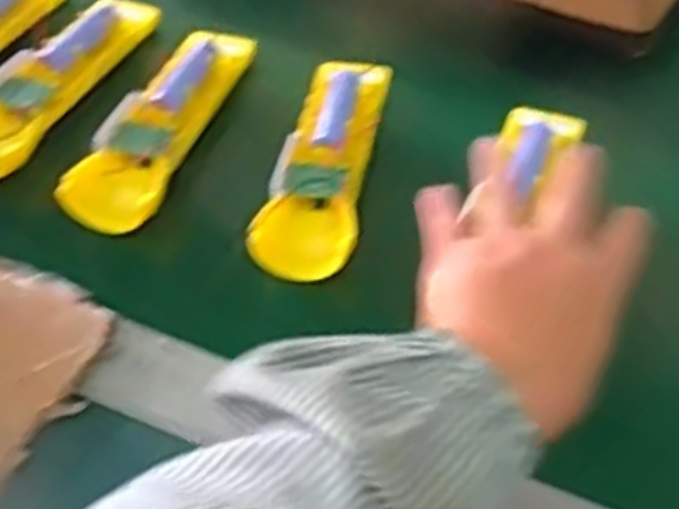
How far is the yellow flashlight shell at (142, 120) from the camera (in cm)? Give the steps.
Endpoints: (231, 34), (85, 227)
True span ≈ 14.3 cm
Span in the image = √((231 − 85)² + (227 − 34)²) = 242 px
Focal length ≈ 970 px
Distance from the camera = focal length × true span / span in the image = 970 × 14.3 / 242 = 57.3 cm
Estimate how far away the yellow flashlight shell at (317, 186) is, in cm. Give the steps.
Endpoints: (376, 65), (282, 280)
True span ≈ 13.4 cm
Span in the image = √((376 − 282)² + (280 − 65)²) = 235 px
Distance from the camera = focal length × true span / span in the image = 970 × 13.4 / 235 = 55.3 cm
